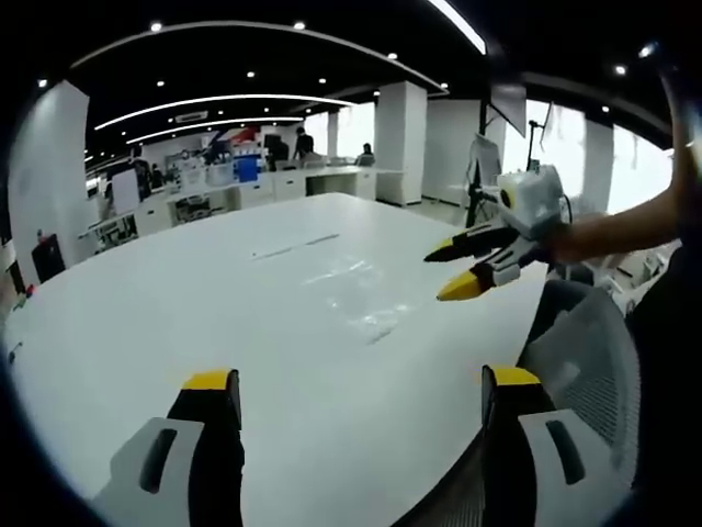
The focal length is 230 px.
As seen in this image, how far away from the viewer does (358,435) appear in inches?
7.82

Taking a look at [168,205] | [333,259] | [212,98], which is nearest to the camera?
[333,259]

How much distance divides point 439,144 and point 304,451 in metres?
5.494

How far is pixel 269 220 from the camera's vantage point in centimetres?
86.8

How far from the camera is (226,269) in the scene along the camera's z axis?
19.81 inches

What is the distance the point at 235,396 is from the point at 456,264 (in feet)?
1.932

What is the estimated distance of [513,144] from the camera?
322.5 cm

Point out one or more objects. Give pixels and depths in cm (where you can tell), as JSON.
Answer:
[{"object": "white table", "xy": [165, 307], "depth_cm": 34.8}, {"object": "clear resealable bag", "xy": [353, 294]}]

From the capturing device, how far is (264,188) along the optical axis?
7.628 feet

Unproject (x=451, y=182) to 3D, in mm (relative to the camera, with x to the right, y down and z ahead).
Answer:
(2065, -1808, 4589)

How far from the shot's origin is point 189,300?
14.98 inches

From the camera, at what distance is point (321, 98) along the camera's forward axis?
471.9 cm

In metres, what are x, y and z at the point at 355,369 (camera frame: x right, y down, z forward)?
(-0.002, 0.136, 0.283)

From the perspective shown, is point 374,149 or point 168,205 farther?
point 374,149

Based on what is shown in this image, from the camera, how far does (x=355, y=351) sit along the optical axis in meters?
0.311

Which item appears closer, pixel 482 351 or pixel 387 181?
pixel 482 351

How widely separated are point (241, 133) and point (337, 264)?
649.4 cm

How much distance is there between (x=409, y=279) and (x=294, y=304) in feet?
0.814
